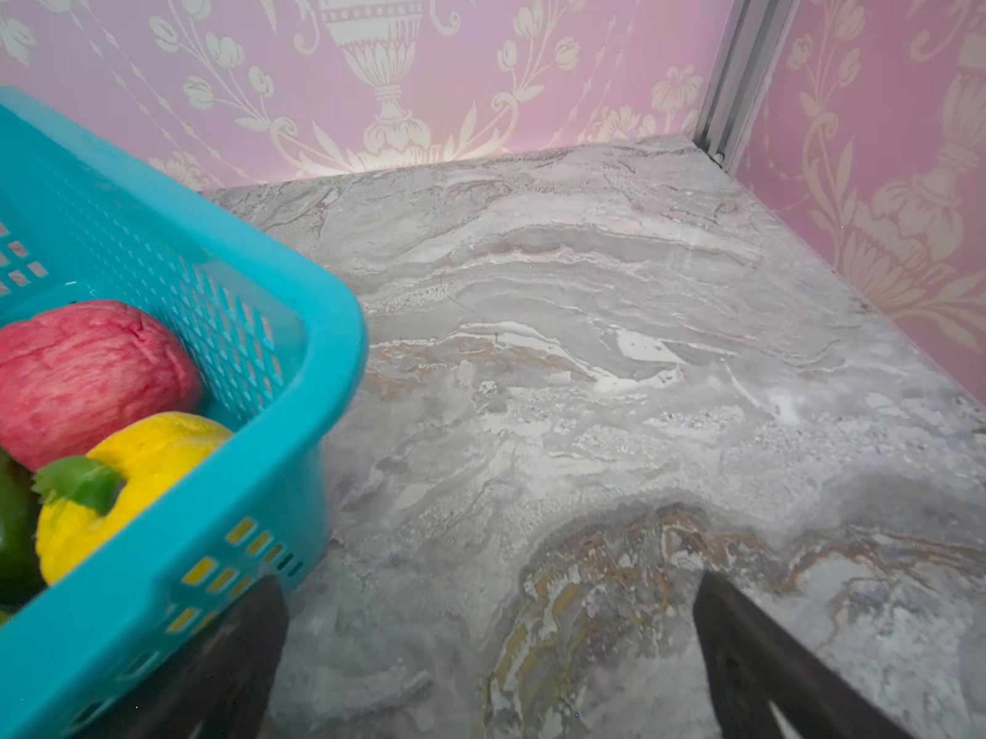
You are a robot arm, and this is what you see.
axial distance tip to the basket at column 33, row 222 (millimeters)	213
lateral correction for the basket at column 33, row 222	left
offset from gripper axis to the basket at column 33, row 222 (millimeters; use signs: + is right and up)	[-284, 43]
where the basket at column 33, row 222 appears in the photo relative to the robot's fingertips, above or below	above
